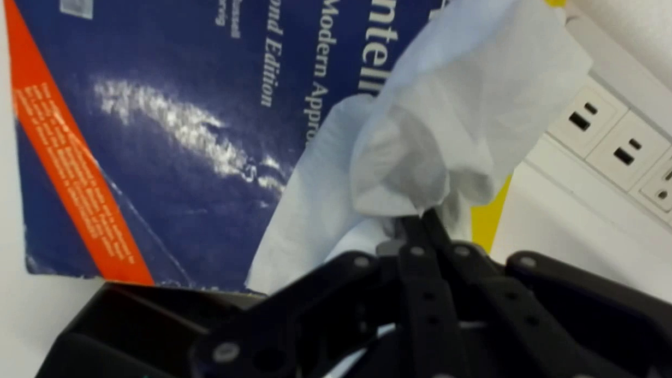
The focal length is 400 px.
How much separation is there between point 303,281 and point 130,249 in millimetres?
137

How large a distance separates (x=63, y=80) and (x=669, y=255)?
0.374 meters

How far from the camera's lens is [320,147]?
18.8cm

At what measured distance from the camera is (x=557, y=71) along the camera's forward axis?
133 mm

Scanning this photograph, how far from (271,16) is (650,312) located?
0.552ft

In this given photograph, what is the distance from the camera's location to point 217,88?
0.609 ft

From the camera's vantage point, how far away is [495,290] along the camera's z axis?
0.099 metres

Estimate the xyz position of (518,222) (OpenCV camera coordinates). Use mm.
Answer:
(118, 21, 257)

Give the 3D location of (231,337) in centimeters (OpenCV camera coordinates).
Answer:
(-2.3, 3.3, 9.0)

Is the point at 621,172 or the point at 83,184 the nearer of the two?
the point at 83,184

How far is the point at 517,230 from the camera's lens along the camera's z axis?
0.849 feet

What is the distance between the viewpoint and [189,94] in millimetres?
186

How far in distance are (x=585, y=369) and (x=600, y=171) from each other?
0.716 ft

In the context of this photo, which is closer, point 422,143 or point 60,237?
point 422,143

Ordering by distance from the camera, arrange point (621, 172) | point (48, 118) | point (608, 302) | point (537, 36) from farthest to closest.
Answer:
point (621, 172) → point (48, 118) → point (537, 36) → point (608, 302)

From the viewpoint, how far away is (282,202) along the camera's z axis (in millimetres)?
201

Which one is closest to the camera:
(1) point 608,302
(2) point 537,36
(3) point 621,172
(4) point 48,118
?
(1) point 608,302

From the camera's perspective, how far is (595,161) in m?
0.246

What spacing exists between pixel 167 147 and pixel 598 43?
239 millimetres

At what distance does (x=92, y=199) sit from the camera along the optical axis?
20.0 cm

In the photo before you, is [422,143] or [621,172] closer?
[422,143]

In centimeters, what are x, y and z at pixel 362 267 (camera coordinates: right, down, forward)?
(0.8, 2.3, 11.7)
